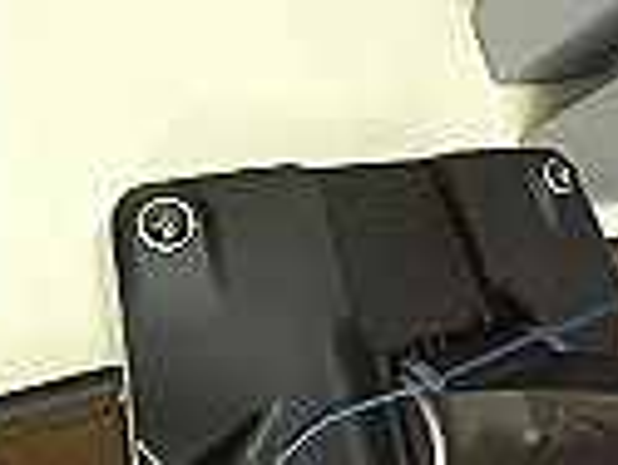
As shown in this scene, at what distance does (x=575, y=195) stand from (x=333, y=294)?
0.42 metres

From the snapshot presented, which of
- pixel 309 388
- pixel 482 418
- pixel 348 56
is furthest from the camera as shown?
pixel 348 56

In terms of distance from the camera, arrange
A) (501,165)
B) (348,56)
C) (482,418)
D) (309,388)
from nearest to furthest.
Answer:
1. (482,418)
2. (309,388)
3. (501,165)
4. (348,56)

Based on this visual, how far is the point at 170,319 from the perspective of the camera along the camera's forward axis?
1.451ft

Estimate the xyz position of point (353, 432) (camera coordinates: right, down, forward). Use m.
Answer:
(0.043, 0.190, 0.422)

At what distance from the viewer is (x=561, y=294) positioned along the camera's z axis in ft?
1.85

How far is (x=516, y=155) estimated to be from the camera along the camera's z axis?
625 mm

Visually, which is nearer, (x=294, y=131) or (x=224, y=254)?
(x=224, y=254)

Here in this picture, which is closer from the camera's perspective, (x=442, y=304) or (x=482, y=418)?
(x=482, y=418)

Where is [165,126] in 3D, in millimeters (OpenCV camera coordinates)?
(-216, -162, 702)

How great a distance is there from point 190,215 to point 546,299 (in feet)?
1.46

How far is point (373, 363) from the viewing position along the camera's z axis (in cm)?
44.4

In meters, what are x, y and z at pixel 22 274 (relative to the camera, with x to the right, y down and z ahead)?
(-0.404, 0.060, 0.672)

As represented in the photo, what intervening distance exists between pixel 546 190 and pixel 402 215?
224mm

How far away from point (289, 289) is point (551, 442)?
0.911 feet

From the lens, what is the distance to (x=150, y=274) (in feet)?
1.47

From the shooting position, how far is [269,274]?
18.73 inches

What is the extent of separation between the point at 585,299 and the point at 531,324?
0.11 meters

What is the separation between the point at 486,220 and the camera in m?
0.57

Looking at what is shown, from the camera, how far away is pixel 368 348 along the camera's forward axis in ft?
1.50

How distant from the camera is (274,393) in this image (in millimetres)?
434

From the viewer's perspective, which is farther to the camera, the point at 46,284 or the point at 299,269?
the point at 46,284

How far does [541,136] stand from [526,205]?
0.37 meters
